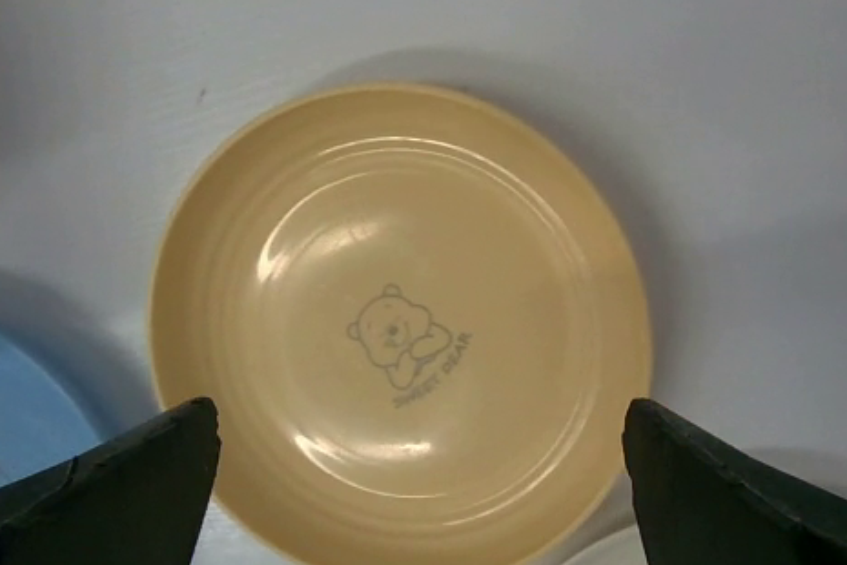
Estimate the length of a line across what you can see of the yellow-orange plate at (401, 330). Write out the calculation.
Physical span ≈ 19.7 cm
Edge pixels: (274, 113), (532, 557)
Apparent span = √((532 − 274)² + (557 − 113)²) = 514 px
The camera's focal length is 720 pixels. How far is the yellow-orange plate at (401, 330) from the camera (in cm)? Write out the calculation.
Distance from the camera = focal length × physical span / apparent span = 720 × 19.7 / 514 = 27.6 cm
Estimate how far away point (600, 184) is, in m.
0.270
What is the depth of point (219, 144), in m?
0.295
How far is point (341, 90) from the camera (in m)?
0.257
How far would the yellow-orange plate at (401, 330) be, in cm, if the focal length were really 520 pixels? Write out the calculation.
Distance from the camera = focal length × physical span / apparent span = 520 × 19.7 / 514 = 19.9 cm
